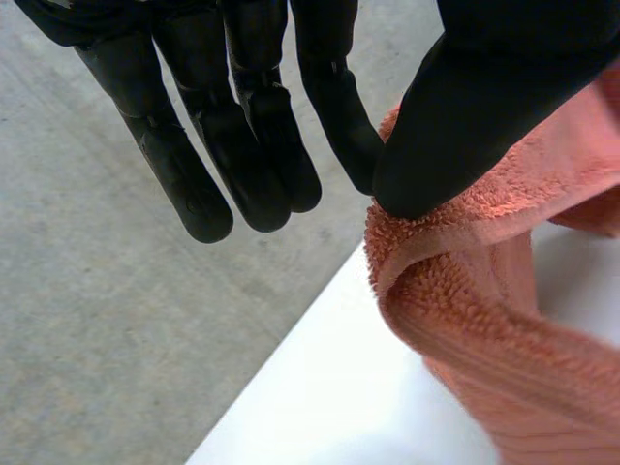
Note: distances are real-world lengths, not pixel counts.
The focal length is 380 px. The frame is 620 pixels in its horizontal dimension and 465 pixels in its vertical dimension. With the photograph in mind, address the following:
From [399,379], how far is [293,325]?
0.329 m

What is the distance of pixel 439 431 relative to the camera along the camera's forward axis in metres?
0.335

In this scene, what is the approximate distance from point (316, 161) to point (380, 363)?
0.460m

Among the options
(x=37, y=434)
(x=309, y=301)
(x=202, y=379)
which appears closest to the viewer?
(x=37, y=434)

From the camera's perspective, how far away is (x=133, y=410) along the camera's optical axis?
1.865 feet

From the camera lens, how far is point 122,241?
59.1 centimetres

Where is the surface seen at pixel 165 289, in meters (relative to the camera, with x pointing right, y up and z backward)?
(-0.236, -0.086, -0.614)

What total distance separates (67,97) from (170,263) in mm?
300

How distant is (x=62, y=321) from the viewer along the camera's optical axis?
539 mm

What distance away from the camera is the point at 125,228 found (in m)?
0.596

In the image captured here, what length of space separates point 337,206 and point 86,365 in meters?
0.523

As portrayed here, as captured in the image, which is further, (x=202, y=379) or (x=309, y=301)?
(x=309, y=301)

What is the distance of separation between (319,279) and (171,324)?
28.7 cm

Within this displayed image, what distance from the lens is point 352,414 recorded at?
42.5 centimetres

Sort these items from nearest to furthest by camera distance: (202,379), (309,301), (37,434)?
(37,434) < (202,379) < (309,301)

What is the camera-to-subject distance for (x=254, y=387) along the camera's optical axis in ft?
2.083

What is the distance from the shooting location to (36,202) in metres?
0.542

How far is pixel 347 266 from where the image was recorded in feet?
2.513

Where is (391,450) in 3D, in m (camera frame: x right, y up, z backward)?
(0.075, -0.201, -0.353)

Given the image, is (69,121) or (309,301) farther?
(309,301)

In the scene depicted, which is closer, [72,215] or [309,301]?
[72,215]

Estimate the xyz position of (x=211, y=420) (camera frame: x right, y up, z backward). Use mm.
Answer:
(-163, -305, -622)

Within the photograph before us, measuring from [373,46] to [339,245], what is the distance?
0.506 metres
